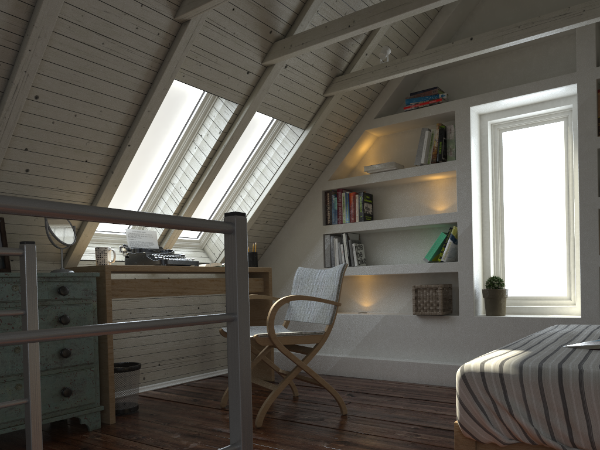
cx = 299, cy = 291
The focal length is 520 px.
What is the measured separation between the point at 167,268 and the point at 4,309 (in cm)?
91

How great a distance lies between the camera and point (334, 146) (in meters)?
3.75

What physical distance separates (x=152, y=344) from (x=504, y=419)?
261 centimetres

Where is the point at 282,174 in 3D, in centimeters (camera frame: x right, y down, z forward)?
(-12, -81, 356)

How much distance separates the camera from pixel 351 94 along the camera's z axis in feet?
11.3

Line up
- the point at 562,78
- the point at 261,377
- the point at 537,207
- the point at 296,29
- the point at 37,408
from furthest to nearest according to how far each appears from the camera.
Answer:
the point at 261,377, the point at 537,207, the point at 562,78, the point at 296,29, the point at 37,408

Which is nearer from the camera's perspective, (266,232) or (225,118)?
(225,118)

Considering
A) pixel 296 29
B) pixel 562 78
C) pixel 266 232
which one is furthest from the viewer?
pixel 266 232

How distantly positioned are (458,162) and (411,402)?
61.4 inches

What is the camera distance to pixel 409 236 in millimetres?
3732

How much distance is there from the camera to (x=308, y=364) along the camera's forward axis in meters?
3.95

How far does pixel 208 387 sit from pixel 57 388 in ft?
4.07

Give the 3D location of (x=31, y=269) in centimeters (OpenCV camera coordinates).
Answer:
(-76, -6, 146)

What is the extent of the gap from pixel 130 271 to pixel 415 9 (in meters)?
1.86

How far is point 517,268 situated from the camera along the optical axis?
3453 mm

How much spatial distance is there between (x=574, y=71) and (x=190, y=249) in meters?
2.78

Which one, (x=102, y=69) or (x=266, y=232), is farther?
(x=266, y=232)

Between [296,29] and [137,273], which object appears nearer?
[296,29]

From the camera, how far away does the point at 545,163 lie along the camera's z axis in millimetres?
3337

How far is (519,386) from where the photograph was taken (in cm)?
135

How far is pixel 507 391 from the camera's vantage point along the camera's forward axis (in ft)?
4.47

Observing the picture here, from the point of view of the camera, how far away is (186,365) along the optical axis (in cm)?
371

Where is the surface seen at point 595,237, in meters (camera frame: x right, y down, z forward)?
(1.64, -0.30, 2.87)
